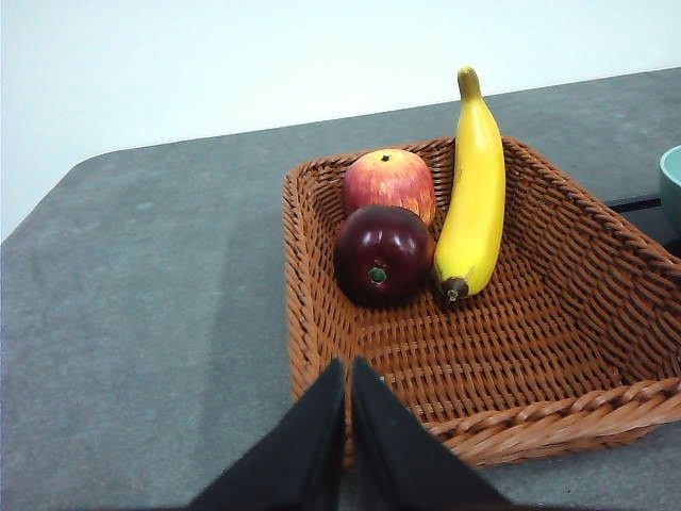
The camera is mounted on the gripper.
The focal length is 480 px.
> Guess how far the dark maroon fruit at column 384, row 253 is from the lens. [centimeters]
29.1 centimeters
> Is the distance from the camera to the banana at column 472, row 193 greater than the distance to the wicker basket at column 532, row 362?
Yes
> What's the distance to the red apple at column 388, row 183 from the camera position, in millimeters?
336 millimeters
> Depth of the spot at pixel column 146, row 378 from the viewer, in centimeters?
30.0 centimeters
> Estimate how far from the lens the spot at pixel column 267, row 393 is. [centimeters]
27.9 centimeters
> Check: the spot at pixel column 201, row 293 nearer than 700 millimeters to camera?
Yes
